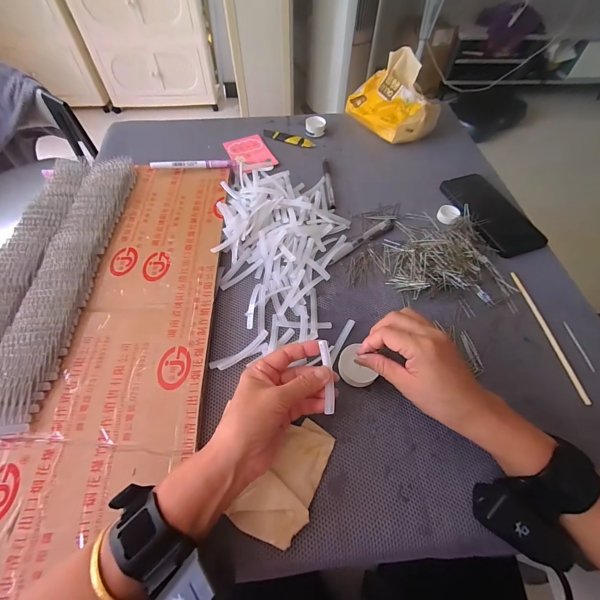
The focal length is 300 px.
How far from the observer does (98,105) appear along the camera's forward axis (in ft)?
6.40

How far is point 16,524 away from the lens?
0.25 meters

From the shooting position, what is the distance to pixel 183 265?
390 mm

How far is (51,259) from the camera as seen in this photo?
38.3cm

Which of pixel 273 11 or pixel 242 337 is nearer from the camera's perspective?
pixel 242 337

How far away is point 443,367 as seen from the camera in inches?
9.88

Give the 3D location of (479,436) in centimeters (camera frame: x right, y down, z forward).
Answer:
(14.3, 10.9, 24.0)

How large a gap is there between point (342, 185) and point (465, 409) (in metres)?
0.38

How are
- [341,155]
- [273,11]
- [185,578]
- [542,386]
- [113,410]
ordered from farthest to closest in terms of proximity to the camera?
[273,11], [341,155], [542,386], [113,410], [185,578]

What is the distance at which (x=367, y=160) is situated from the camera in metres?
0.53

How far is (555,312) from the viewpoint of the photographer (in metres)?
0.37

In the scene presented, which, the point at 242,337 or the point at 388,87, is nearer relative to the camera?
the point at 242,337

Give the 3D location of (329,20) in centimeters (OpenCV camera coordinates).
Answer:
(15.8, -150.3, 161.8)

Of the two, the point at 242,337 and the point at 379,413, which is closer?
the point at 379,413

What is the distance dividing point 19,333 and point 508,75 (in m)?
2.83

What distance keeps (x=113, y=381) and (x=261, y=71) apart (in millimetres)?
2719

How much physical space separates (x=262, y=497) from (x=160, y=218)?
379 mm

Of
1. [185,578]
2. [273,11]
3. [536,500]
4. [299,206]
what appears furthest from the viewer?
[273,11]

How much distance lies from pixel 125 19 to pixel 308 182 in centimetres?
202.3

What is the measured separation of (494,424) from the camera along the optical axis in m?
0.24

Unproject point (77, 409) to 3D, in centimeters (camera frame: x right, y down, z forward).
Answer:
(-21.8, 10.8, 29.5)

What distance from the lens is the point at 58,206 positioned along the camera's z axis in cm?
43.3

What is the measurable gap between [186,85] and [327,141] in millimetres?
1870
